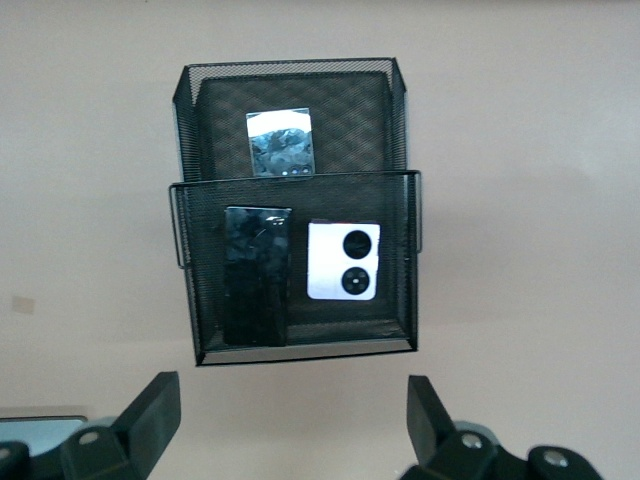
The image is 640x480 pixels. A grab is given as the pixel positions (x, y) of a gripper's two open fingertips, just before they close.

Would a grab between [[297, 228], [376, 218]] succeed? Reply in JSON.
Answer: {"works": false, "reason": "off_balance"}

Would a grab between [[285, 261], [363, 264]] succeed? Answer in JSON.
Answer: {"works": false, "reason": "finger_hits_object"}

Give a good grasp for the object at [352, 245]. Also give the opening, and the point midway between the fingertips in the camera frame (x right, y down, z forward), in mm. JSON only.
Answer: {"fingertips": [[301, 255], [378, 256]], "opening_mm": 90, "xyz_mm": [20, 17, 446]}

